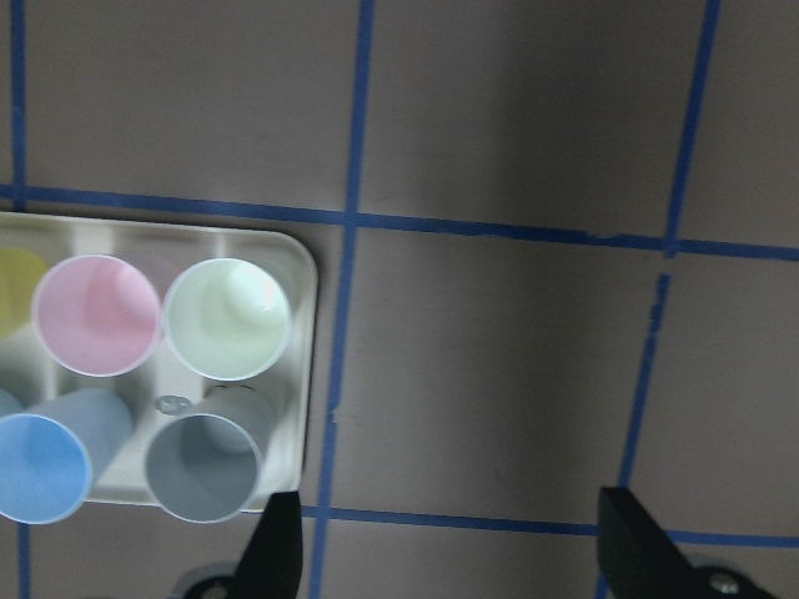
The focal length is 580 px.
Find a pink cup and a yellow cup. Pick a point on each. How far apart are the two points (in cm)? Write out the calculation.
Pink cup: pixel (95, 311), depth: about 38.2 cm
Yellow cup: pixel (23, 267), depth: about 40.3 cm
Gap across the image: about 7.0 cm
Depth gap = 40.3 - 38.2 = 2.1 cm
Straight-line distance = sqrt(gap across the image^2 + depth gap^2) = sqrt(7.0^2 + 2.1^2) = 7.3 cm
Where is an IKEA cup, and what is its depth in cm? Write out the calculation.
Pixel: (59, 443)
Edge pixels: (66, 394), (66, 517)
Size in pixels = 517 - 394 = 123 px
Physical size: about 8.1 cm
Distance from the camera = focal length * physical size / size in pixels = 580 * 8.1 / 123 = 38.2 cm
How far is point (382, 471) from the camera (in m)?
0.467
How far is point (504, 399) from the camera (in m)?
0.457
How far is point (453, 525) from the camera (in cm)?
47.7
